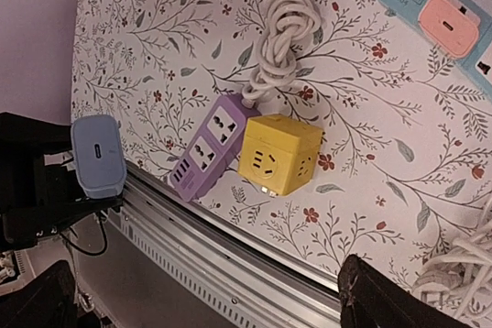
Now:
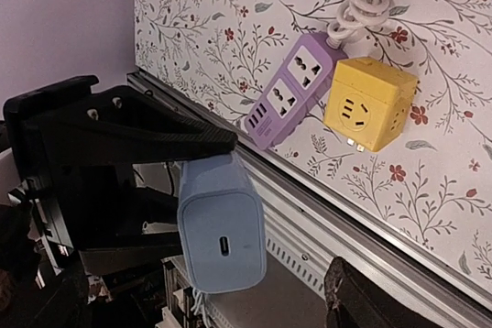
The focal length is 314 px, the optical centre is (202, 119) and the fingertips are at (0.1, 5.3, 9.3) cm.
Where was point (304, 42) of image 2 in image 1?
[222, 103]
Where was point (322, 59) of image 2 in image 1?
[237, 117]
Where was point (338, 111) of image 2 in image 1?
[249, 162]
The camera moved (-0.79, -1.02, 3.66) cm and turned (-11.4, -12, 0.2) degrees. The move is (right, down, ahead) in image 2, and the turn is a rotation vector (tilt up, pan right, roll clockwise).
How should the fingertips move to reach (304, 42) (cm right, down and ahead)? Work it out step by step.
Match in image 1: (222, 103)
Lens distortion: too large to triangulate
Depth ≈ 29.5 cm
Right of the camera ≈ 10.1 cm
Down from the camera ≈ -7.6 cm
Offset = (right, down, depth) − fingertips = (10.1, -7.6, 29.5) − (0.1, 5.3, 9.3) = (10.0, -12.9, 20.2) cm
Between the fingers? no
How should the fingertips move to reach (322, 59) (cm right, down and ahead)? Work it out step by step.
Match in image 1: (237, 117)
Lens distortion: too large to triangulate
Depth ≈ 28.1 cm
Right of the camera ≈ 11.5 cm
Down from the camera ≈ -5.7 cm
Offset = (right, down, depth) − fingertips = (11.5, -5.7, 28.1) − (0.1, 5.3, 9.3) = (11.4, -11.0, 18.8) cm
Between the fingers? no
